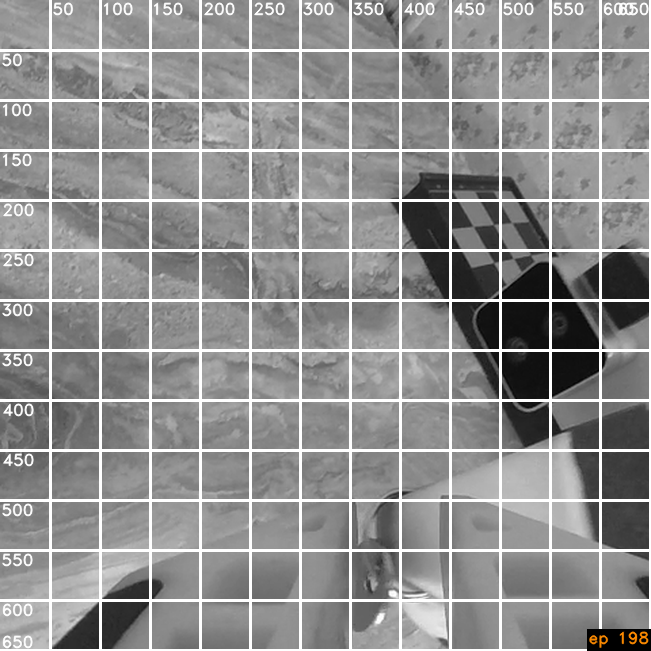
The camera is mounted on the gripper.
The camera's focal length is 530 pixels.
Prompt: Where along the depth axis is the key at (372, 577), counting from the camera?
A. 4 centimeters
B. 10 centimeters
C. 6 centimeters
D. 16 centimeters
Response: B

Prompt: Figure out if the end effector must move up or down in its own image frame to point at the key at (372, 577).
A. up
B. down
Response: B

